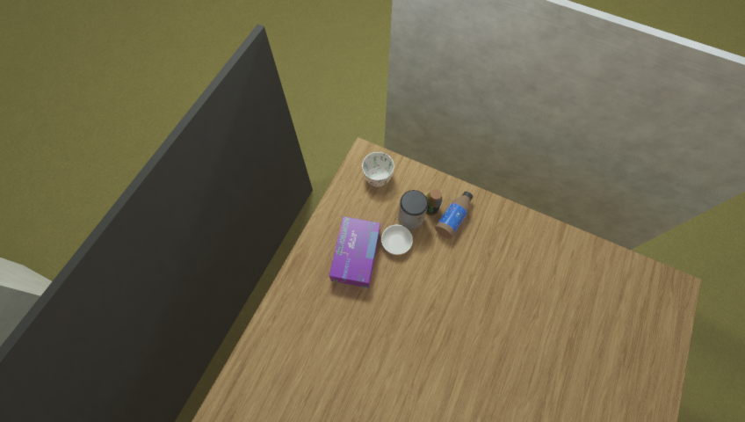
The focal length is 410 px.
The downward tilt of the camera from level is 67°.
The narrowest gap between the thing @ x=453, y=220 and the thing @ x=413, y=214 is 1.5 in.
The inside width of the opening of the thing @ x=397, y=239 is 3.2 in.
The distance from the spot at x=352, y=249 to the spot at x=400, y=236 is 5.9 in.
